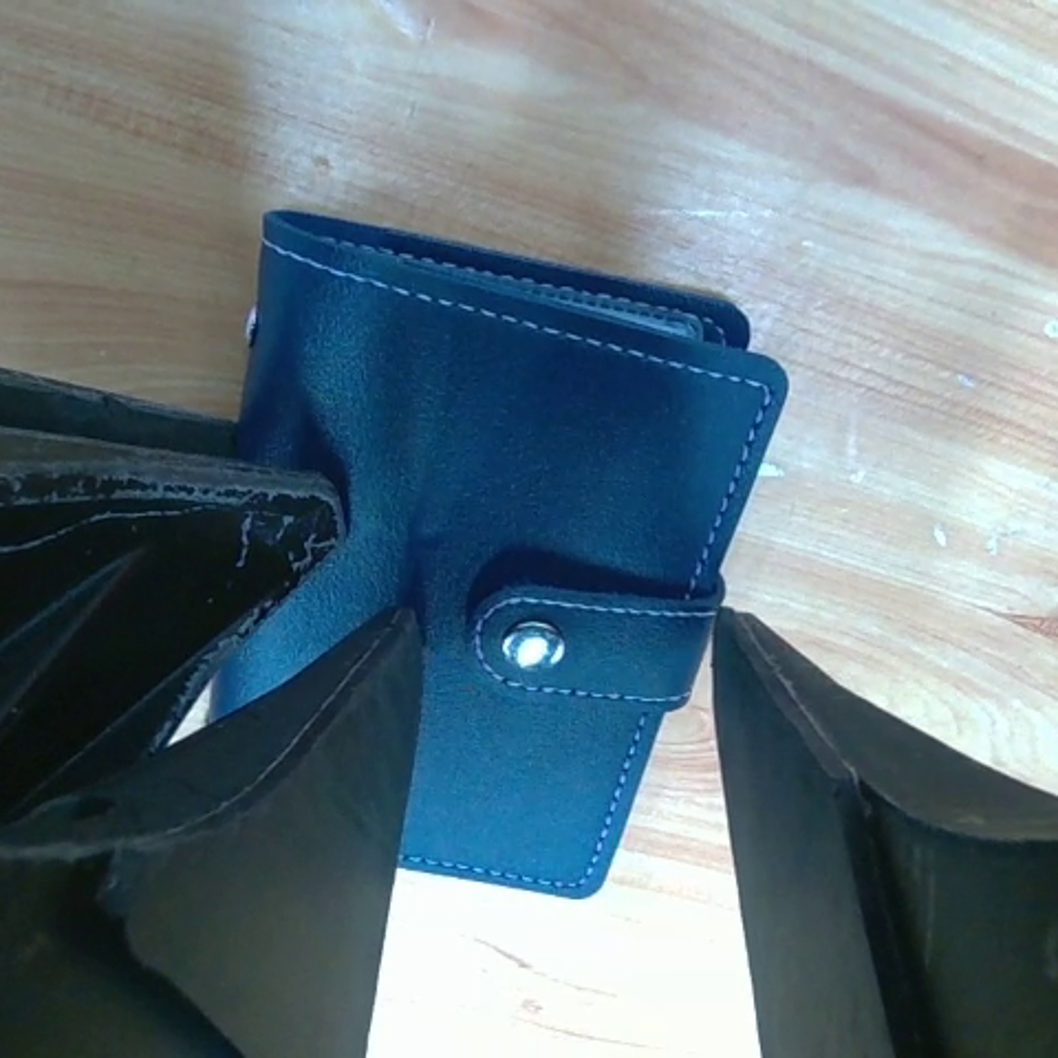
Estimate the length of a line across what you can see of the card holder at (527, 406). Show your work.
Actual size ≈ 10.6 cm
Edges: (408, 864), (535, 262)
Apparent size = √((535 - 408)² + (864 - 262)²) = 615 px
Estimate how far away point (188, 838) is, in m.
0.063
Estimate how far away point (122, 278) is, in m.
0.140
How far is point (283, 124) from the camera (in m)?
0.133
